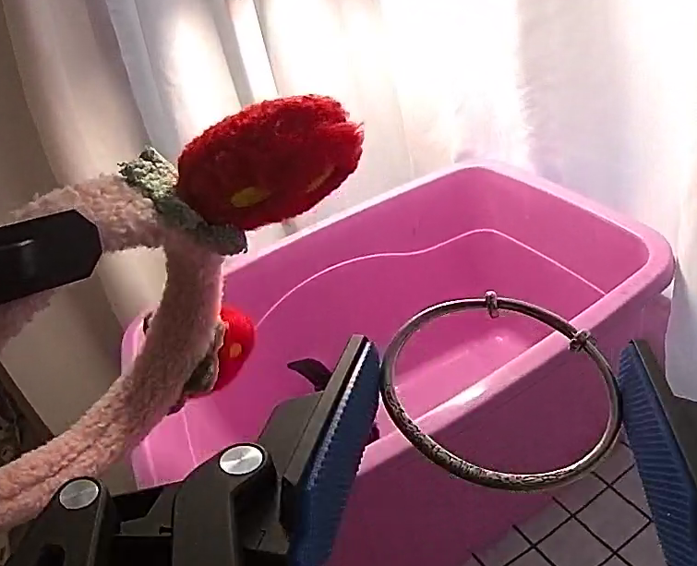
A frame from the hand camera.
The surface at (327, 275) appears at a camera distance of 49.6 cm.
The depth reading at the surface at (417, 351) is 56.1 cm.
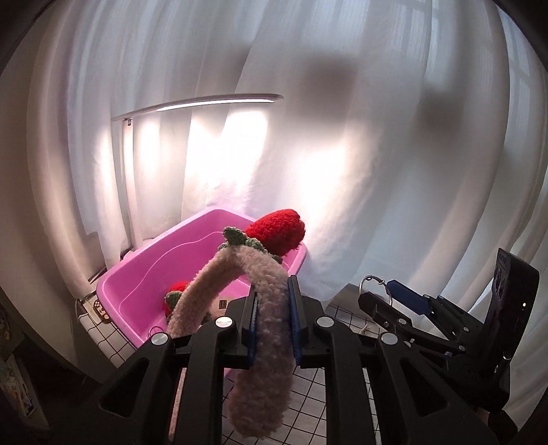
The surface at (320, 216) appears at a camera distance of 39.7 cm.
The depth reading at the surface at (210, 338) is 6.8 cm.
